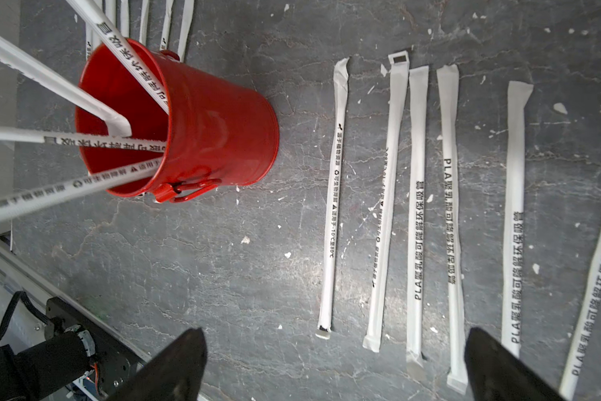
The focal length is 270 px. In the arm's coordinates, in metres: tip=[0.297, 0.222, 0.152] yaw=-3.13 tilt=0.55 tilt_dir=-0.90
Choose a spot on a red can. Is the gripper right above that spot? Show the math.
Red can: pixel (218, 129)
Where the gripper would land: (399, 246)
Gap right in the image ≈ -0.117 m
Gap up in the image ≈ 0.084 m
Image right, in the arm's axes = (cos(yaw), sin(yaw)) = (cos(-3.13), sin(-3.13)) = (-1.000, -0.012)
Image up, in the arm's axes = (-sin(yaw), cos(yaw)) = (0.012, -1.000)
Move = gap right * image right + gap up * image up = -0.117 * (-1.000, -0.012) + 0.084 * (0.012, -1.000) = (0.118, -0.083) m
Goal = tip + move = (0.297, 0.222) + (0.118, -0.083) = (0.415, 0.139) m
Length of the move = sqrt(0.118^2 + (-0.083)^2) = 0.144 m
Lined up (within 0.02 m)? 0.144 >= 0.02, so no
